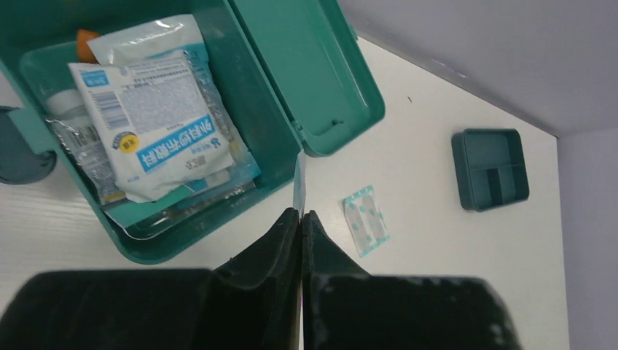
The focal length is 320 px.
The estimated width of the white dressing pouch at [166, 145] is 9 cm.
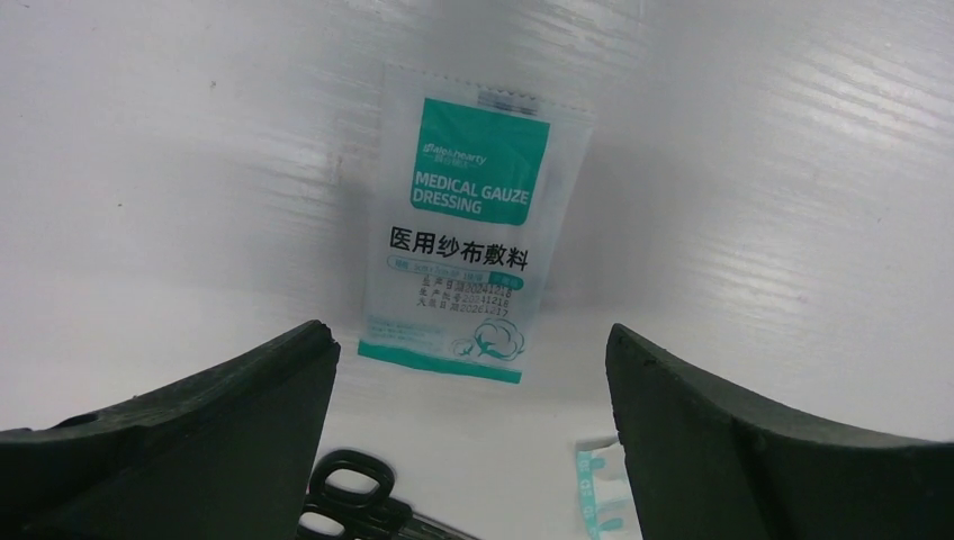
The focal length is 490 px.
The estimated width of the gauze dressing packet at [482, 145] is 6 cm.
